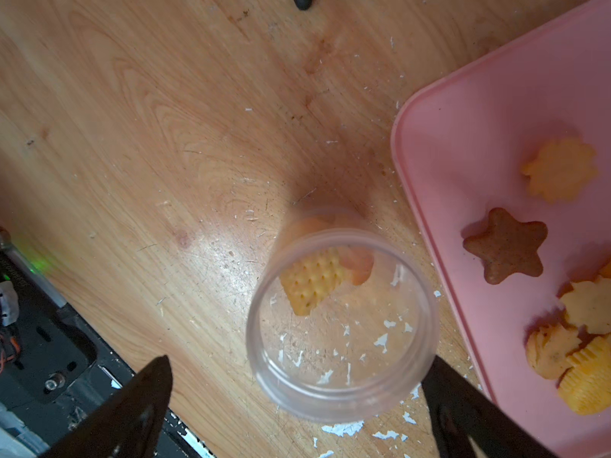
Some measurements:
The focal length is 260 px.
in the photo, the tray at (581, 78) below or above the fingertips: above
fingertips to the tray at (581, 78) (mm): 254
